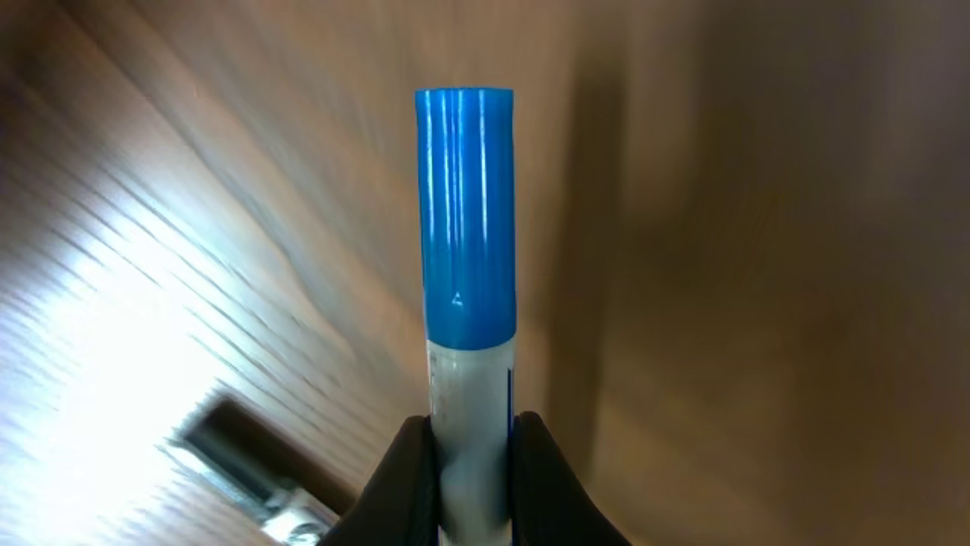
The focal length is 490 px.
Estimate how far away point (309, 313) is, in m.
0.15
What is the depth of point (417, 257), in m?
0.15
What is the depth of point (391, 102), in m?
0.14
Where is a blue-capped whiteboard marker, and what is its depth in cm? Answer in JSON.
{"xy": [466, 164], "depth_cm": 6.9}
